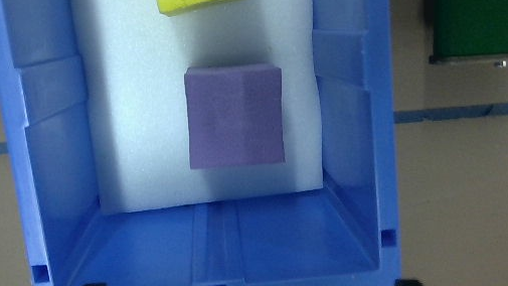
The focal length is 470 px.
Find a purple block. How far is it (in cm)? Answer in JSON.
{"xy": [235, 130], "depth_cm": 26.6}
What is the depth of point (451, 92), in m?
0.303
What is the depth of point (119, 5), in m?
0.286
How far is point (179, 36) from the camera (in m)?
0.290
